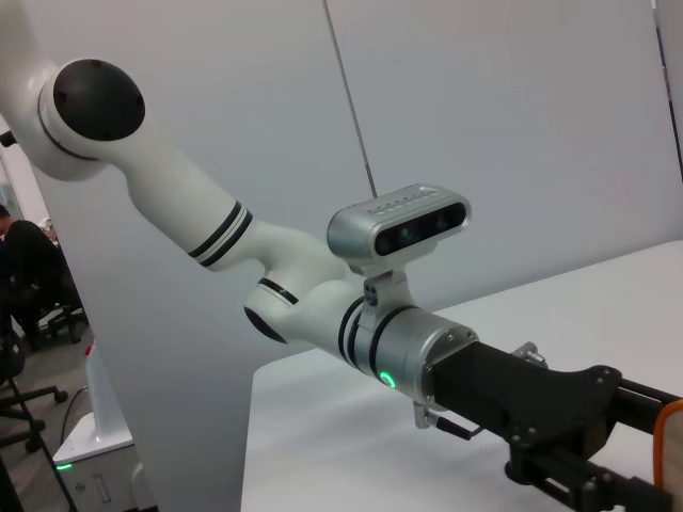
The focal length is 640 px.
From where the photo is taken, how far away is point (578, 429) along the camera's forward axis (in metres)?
0.341

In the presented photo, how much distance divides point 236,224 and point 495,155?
1.451ft

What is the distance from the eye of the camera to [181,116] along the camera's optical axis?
2.641ft

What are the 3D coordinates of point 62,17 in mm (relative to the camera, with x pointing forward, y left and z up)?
(768, 337, 283)

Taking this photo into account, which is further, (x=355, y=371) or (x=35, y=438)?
(x=35, y=438)

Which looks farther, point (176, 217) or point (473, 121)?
point (473, 121)

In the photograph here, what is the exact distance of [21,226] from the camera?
342.9 centimetres

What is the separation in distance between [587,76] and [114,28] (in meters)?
0.597

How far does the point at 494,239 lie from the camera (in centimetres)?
88.5

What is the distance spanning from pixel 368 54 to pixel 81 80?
42.6cm

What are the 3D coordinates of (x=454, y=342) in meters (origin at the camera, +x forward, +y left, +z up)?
(0.428, -0.070, -0.056)

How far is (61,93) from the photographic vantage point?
0.468 m

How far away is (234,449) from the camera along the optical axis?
2.910 ft

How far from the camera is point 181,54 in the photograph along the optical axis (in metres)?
0.791

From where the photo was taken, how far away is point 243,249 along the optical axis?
1.812ft

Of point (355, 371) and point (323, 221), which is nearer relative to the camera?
point (355, 371)

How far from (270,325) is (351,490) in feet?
0.498

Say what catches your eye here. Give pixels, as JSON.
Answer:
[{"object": "bag", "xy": [671, 449]}]
